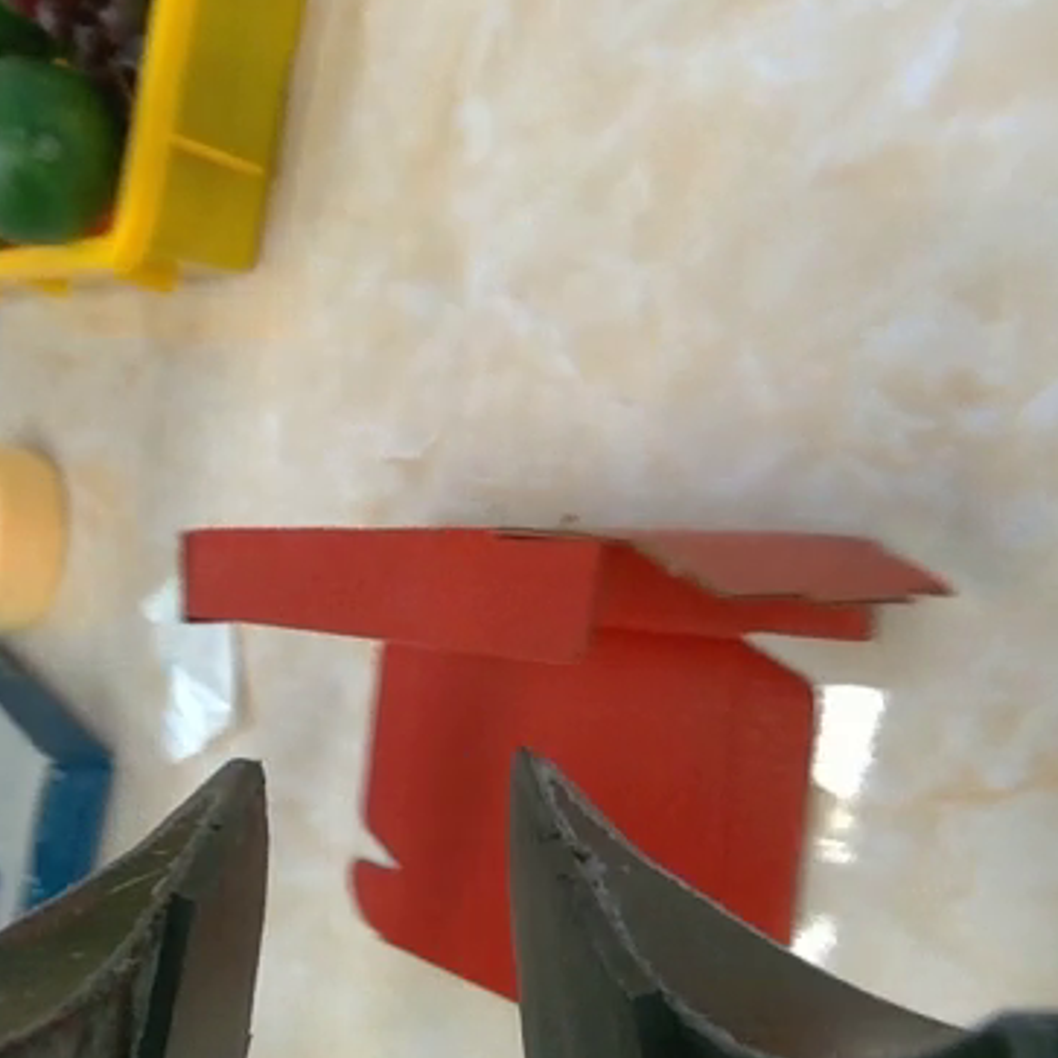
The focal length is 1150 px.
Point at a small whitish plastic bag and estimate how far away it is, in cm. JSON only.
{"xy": [193, 648], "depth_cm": 46.9}
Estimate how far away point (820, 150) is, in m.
0.26
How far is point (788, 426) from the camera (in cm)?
26.1
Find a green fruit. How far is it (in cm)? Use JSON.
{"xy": [30, 138], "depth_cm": 39.5}
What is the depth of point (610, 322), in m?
0.31
